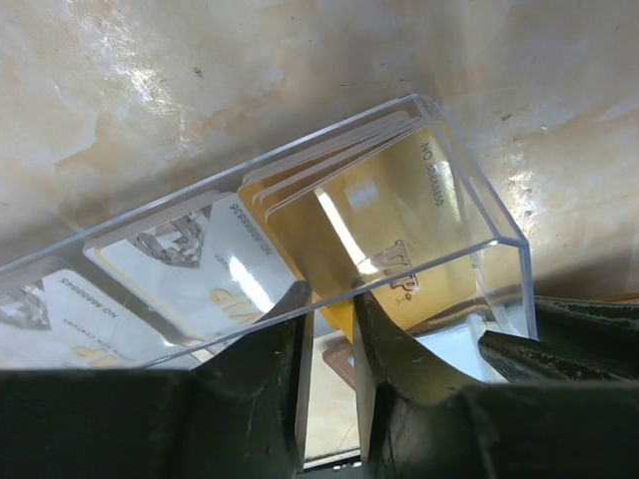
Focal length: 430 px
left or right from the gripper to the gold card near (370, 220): Right.
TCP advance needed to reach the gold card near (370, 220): 1 centimeter.
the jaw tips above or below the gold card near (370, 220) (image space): Below.
